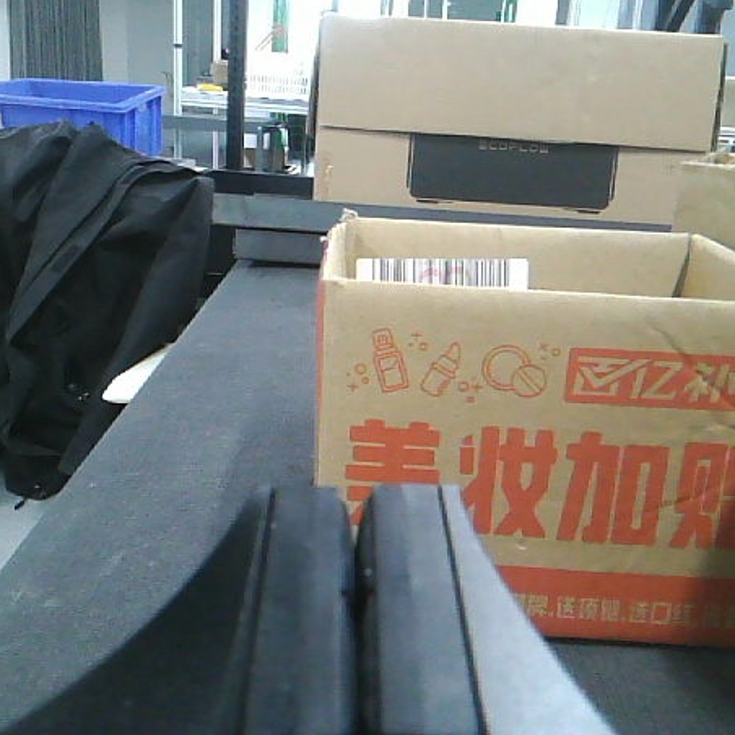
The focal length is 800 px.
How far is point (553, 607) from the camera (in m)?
0.354
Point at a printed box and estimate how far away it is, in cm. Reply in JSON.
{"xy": [571, 444], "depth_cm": 33.4}
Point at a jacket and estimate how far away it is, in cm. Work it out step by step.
Pixel: (4, 296)
Opposite edges: (26, 127), (26, 498)
Span in the image = 498 - 127 = 371 px
Real span ~ 47.3 cm
Depth = focal length * real span / span in the image = 800 * 47.3 / 371 = 102.0 cm
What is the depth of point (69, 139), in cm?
103.8
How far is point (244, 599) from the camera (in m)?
0.076
